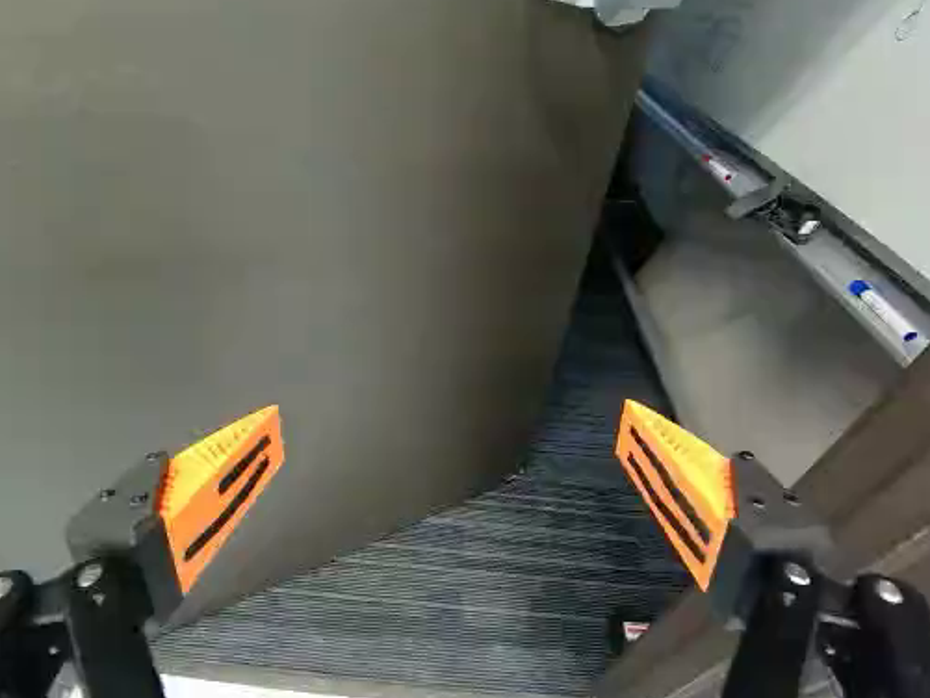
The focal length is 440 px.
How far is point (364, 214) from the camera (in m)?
0.50
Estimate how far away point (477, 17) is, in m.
0.43
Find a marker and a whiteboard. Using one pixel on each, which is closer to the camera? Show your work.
Marker: at (858, 286), depth ~ 63.3 cm
Whiteboard: at (845, 34), depth ~ 71.7 cm
Depths: 63.3 < 71.7
Closer: marker
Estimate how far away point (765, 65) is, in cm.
91.7
